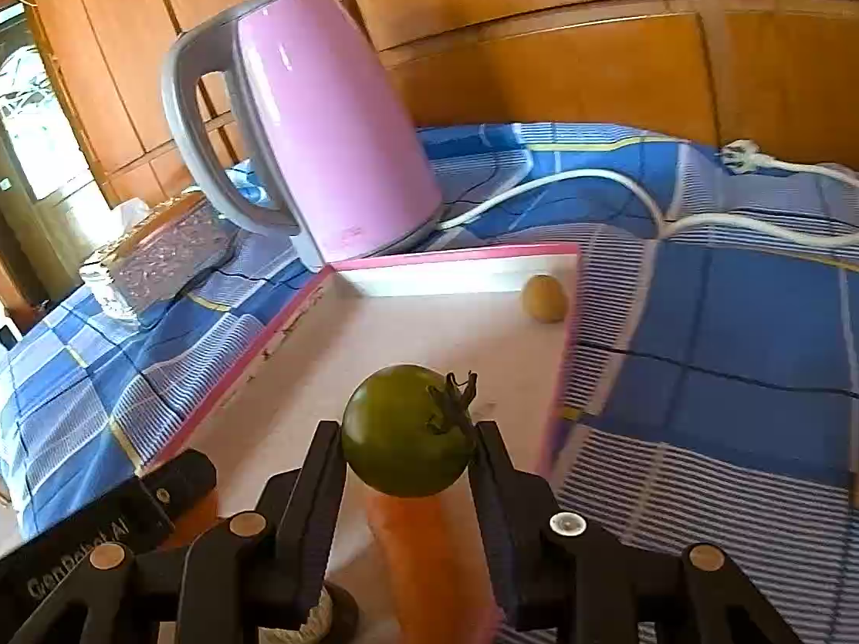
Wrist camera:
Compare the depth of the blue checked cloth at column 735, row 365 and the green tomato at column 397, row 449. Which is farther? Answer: the blue checked cloth
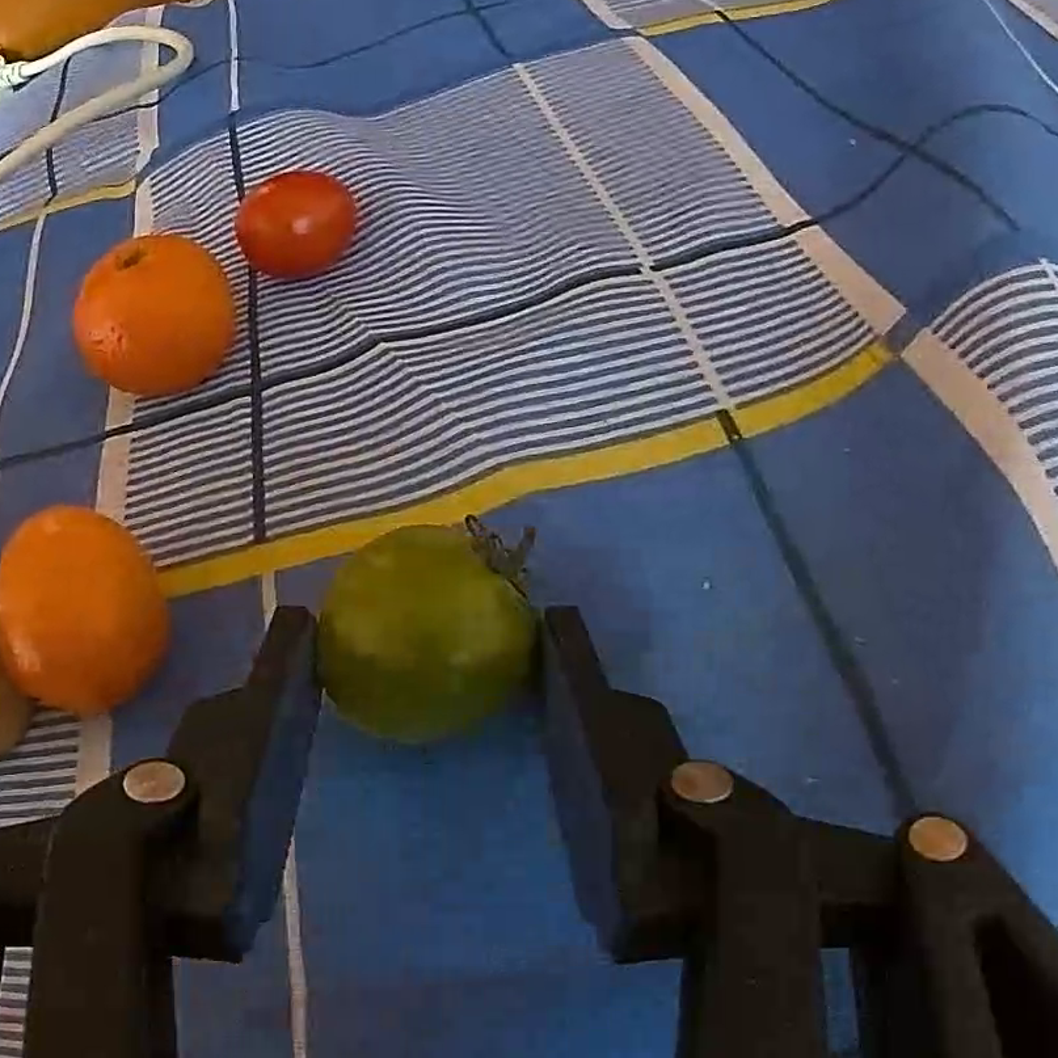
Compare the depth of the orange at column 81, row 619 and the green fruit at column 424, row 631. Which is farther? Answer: the orange
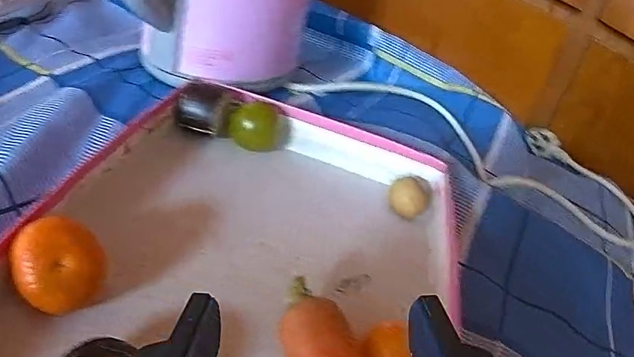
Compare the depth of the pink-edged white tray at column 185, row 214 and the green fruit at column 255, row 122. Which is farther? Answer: the green fruit
